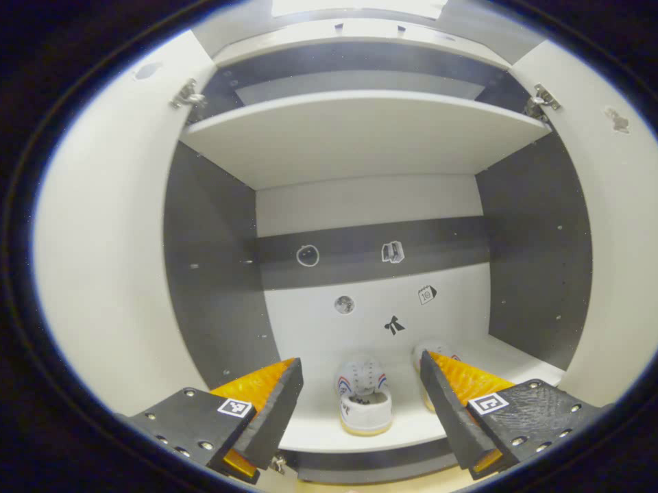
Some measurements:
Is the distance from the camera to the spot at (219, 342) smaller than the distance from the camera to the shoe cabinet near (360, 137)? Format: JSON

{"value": true}

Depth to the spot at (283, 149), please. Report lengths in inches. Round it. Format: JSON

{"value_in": 12}

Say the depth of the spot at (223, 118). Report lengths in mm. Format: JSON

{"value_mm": 202}

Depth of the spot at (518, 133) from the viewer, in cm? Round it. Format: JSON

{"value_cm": 20}

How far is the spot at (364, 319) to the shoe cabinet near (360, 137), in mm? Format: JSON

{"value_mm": 391}

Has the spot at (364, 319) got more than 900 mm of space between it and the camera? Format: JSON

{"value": false}

